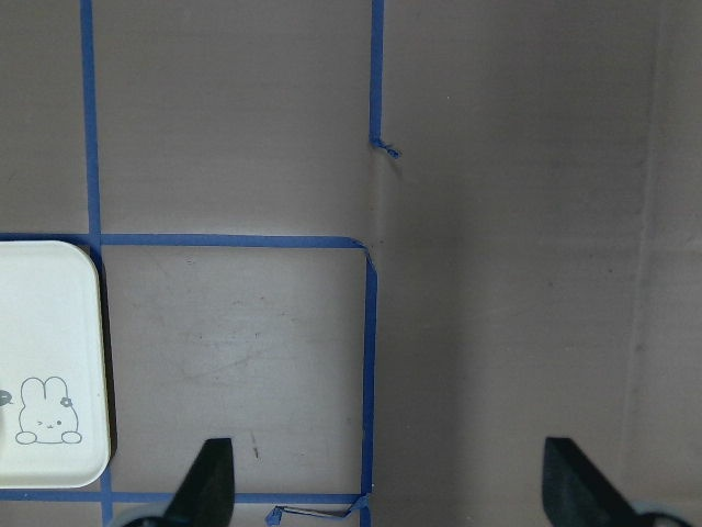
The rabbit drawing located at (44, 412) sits 0.456 meters from the camera.
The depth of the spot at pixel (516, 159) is 0.437 meters.
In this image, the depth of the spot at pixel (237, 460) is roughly 0.467 meters.
